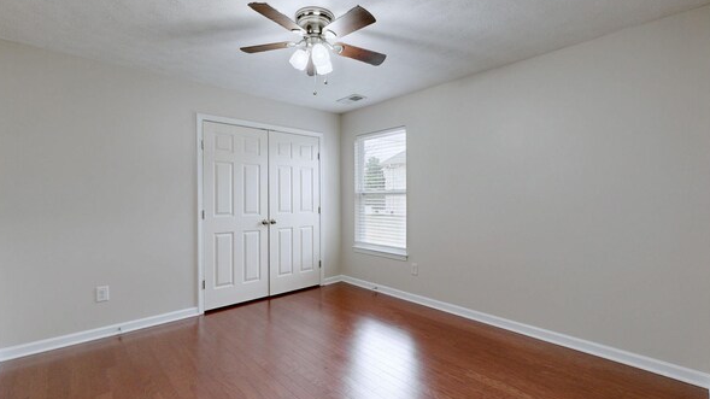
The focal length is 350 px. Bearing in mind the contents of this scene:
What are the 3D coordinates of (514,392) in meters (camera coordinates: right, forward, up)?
(1.00, 2.19, -1.21)

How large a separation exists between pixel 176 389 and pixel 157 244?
5.26ft

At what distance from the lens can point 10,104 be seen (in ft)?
8.73

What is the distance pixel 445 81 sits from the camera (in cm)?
368

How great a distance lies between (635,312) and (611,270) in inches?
12.5

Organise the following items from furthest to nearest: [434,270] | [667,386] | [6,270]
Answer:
[434,270]
[6,270]
[667,386]

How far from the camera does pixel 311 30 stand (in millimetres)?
2308

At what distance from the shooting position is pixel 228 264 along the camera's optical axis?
387 cm

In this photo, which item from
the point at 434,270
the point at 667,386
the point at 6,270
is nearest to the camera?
the point at 667,386

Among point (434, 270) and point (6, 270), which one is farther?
point (434, 270)

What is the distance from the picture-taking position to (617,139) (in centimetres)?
259

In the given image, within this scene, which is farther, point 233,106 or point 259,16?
point 233,106

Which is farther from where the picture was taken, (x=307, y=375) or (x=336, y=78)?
(x=336, y=78)

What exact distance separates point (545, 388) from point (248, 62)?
133 inches

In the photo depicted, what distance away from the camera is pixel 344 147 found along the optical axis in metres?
4.97

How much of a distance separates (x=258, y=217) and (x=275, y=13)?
2670 millimetres

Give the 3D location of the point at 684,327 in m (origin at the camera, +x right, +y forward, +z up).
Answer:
(2.20, 2.33, -0.85)

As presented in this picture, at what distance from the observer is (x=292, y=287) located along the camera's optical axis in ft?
14.7

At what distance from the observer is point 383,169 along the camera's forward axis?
14.8ft

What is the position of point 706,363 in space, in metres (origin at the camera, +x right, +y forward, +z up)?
(2.26, 2.24, -1.05)

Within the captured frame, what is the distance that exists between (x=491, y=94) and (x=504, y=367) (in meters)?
2.39

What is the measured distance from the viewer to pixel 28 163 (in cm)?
272

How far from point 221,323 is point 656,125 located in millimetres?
3932
